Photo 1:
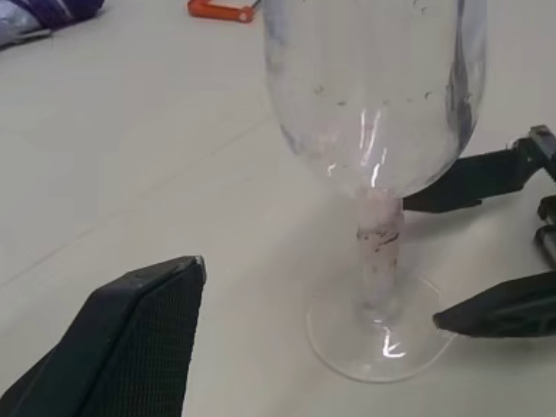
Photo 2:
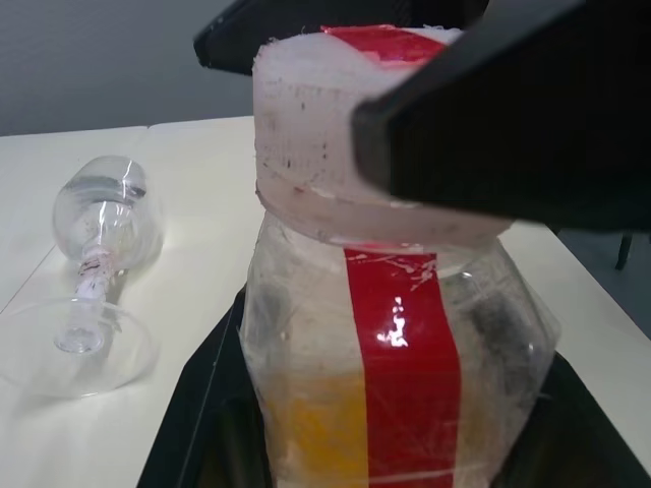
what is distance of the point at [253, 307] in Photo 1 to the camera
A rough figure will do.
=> Approx. 27 centimeters.
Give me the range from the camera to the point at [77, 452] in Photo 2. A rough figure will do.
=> Approx. 19 centimeters.
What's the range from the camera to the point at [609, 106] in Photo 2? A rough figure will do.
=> Approx. 4 centimeters.
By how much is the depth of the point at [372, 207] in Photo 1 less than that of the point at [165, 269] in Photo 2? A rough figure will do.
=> 9 centimeters.
